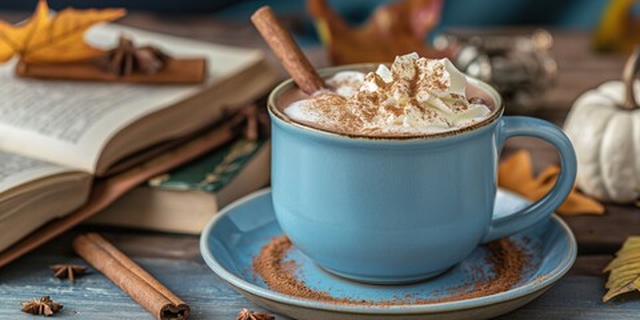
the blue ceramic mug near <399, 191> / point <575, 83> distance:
31.3 cm.
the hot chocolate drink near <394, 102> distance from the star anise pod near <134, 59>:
22.7 cm.
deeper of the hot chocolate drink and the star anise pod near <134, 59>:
The star anise pod.
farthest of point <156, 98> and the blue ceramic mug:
Point <156, 98>.
